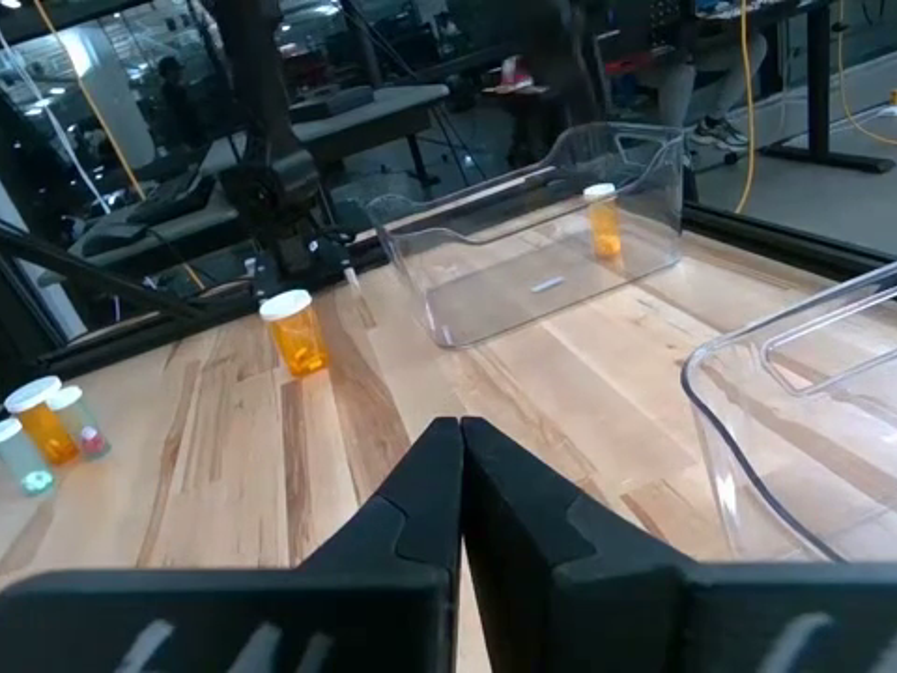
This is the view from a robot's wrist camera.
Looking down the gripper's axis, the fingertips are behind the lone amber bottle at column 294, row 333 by 38.8cm.
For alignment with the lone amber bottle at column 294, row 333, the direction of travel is left.
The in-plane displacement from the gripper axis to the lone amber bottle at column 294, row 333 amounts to 10.8cm to the left and 12.5cm down.
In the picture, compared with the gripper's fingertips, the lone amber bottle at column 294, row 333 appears higher.
